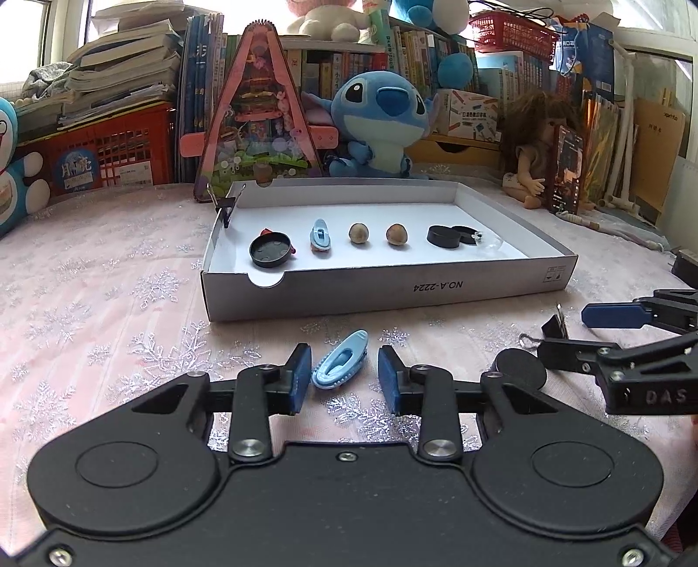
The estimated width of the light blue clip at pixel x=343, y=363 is 1.7 cm.
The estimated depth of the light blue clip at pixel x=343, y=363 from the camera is 16.3 cm.
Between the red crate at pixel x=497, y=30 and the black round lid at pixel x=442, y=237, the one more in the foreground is the black round lid.
